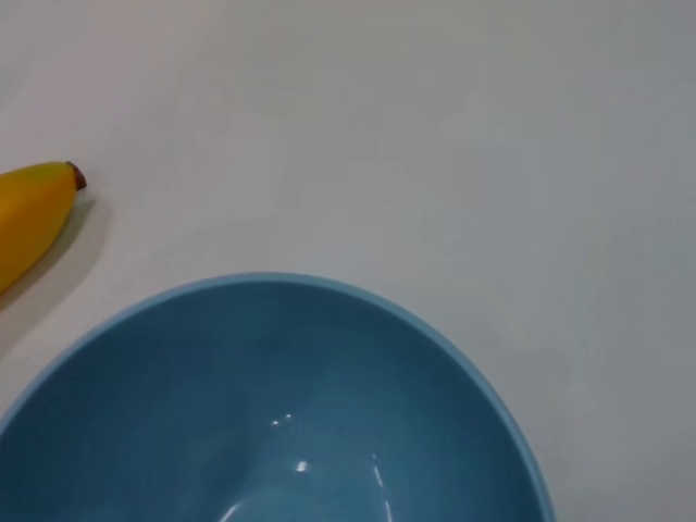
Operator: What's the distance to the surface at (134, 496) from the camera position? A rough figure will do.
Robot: Around 0.19 meters.
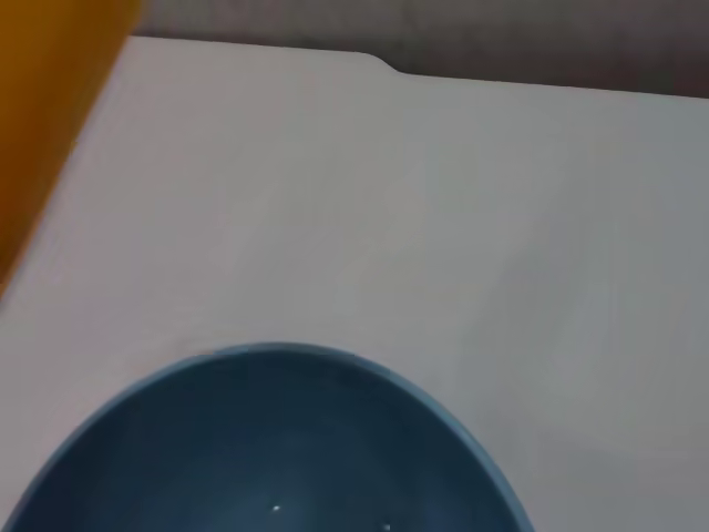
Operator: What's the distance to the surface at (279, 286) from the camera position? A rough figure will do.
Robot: Around 0.40 meters.
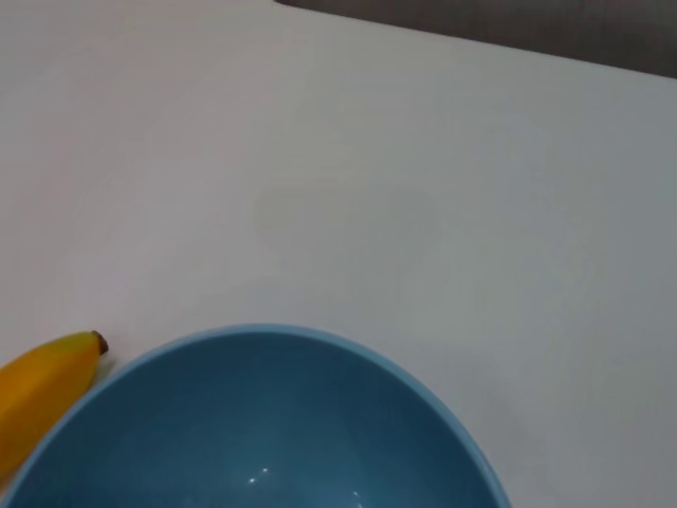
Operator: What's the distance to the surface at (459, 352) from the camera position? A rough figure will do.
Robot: Around 0.30 meters.
